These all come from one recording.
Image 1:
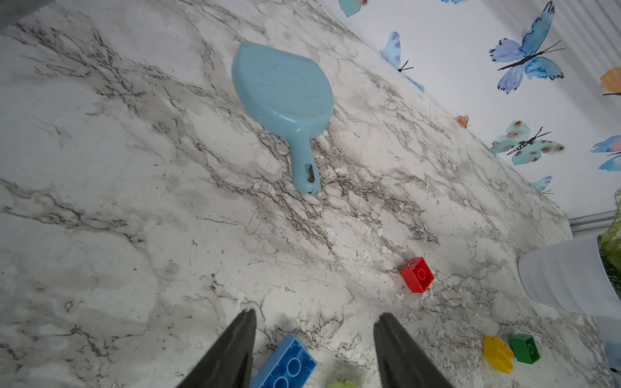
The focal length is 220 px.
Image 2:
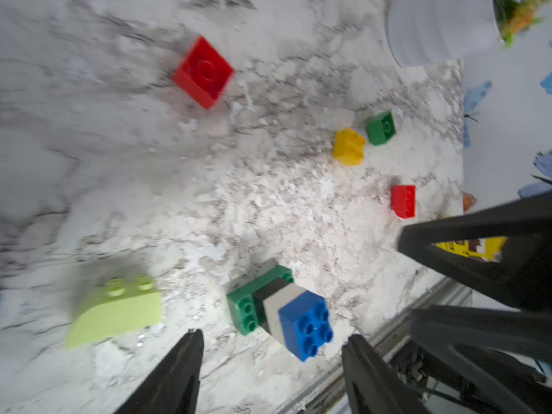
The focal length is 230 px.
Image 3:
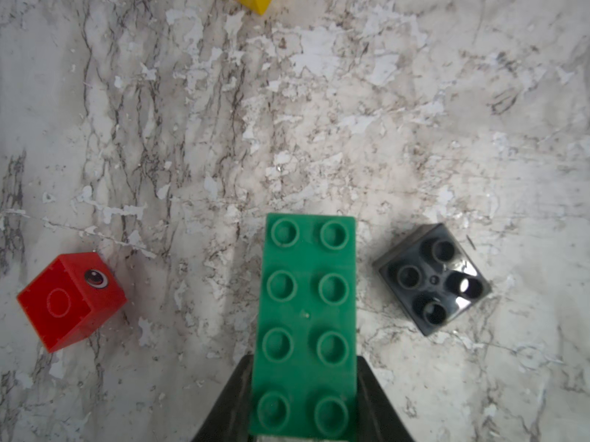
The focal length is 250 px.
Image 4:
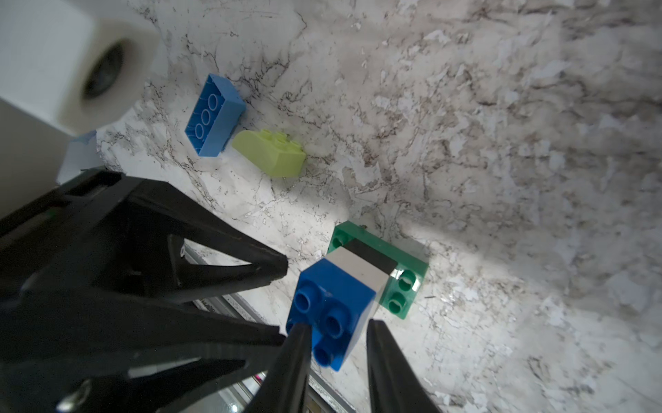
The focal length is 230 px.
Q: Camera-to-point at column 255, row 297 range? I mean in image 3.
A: The depth is 5.0 inches.
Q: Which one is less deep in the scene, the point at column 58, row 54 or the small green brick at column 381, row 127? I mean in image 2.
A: The point at column 58, row 54 is in front.
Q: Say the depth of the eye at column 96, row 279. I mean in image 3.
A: Maybe 4.9 inches.
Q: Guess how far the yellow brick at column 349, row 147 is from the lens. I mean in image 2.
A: I'd say 10.7 inches.
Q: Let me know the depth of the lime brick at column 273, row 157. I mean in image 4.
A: I'd say 6.4 inches.
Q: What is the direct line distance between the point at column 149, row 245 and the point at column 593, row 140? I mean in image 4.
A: roughly 8.4 inches
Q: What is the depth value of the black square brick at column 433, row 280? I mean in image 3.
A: About 3.9 inches from the camera.
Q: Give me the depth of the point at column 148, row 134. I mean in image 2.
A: Maybe 6.6 inches.
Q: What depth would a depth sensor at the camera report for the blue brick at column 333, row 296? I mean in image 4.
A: The blue brick at column 333, row 296 sits about 3.6 inches away.
